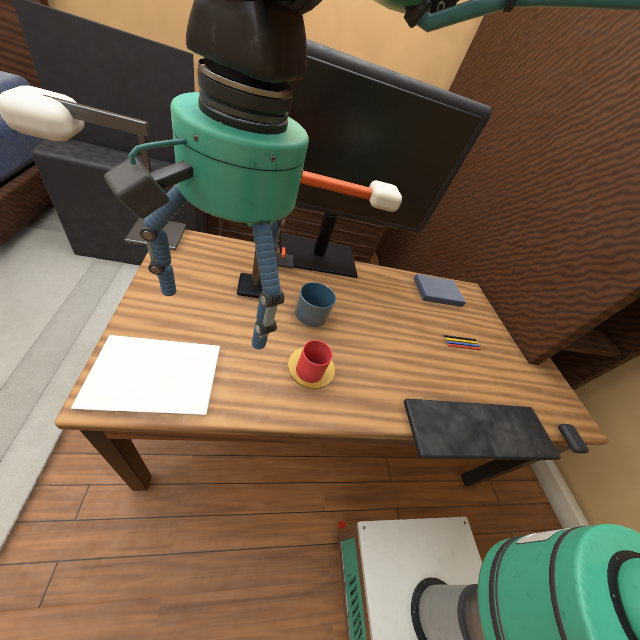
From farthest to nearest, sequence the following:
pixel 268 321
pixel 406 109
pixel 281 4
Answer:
pixel 406 109
pixel 268 321
pixel 281 4

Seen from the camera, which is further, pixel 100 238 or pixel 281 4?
pixel 100 238

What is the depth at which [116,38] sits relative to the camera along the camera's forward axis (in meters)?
1.323

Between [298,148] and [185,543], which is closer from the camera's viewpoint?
[298,148]

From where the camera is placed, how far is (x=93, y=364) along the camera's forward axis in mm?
758

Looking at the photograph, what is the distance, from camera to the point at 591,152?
1.106m

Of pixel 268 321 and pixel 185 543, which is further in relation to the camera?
pixel 185 543

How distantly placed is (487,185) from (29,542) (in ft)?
8.438

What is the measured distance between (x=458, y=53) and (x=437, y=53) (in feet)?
0.510

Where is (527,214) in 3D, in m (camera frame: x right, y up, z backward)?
(0.963, 0.490, -1.339)

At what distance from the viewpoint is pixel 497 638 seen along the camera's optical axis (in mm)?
573

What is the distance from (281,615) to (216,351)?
105.0 cm

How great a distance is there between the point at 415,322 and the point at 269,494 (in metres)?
1.024

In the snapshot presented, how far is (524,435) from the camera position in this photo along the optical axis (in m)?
0.953

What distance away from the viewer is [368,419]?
0.865 meters

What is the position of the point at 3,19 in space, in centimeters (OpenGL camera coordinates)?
(-189.1, 179.5, -172.3)

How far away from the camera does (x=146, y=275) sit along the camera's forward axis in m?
1.003

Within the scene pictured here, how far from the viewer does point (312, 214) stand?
2.061 m

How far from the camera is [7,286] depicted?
1632mm

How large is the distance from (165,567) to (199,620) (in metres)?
0.214

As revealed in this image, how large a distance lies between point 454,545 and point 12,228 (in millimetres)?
2840

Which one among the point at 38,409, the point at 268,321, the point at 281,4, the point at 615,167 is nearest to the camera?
the point at 281,4

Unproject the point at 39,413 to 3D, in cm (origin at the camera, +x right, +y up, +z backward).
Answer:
(-124.6, -41.5, -128.2)
